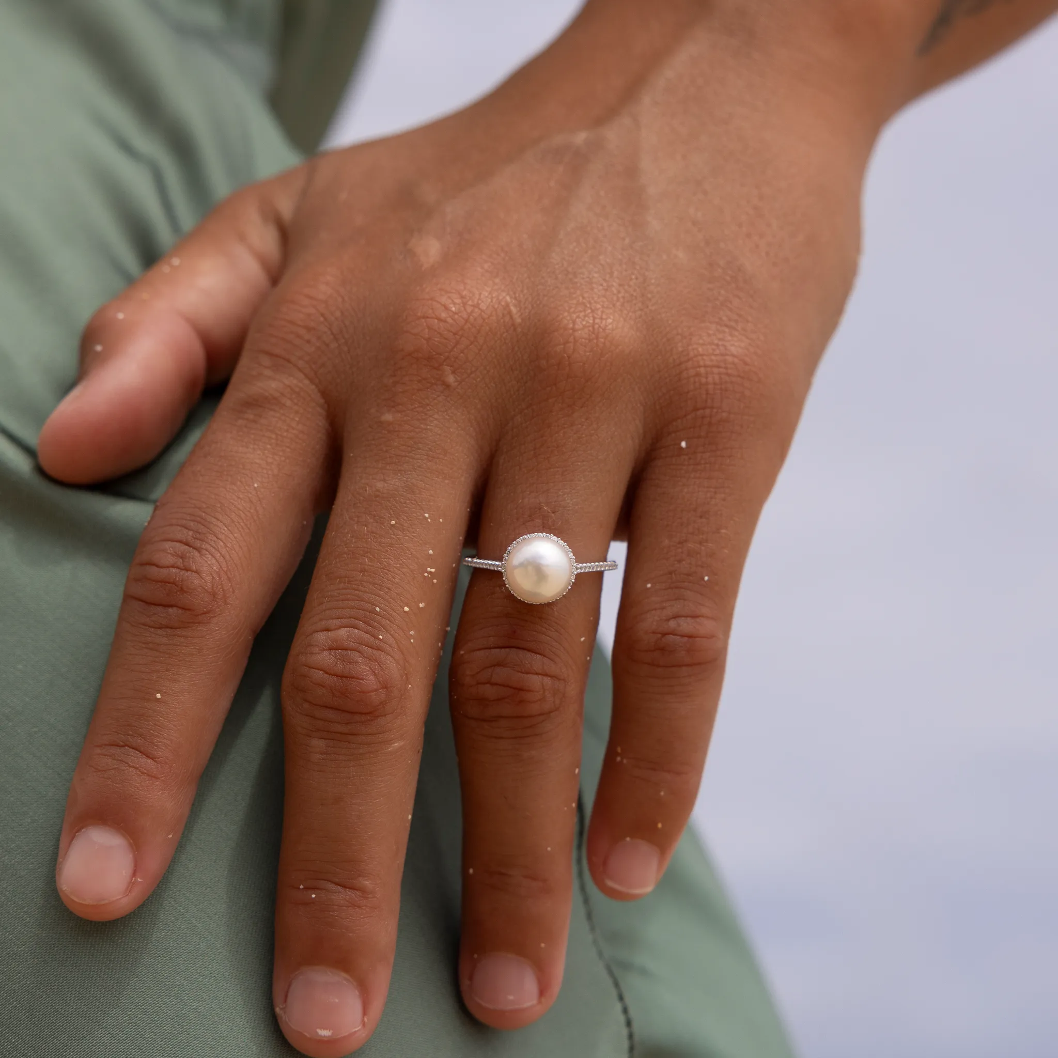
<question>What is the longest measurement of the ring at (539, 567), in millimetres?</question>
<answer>It's about 20 mm long.</answer>
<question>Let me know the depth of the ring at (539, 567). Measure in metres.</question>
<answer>Maybe 0.211 m.</answer>
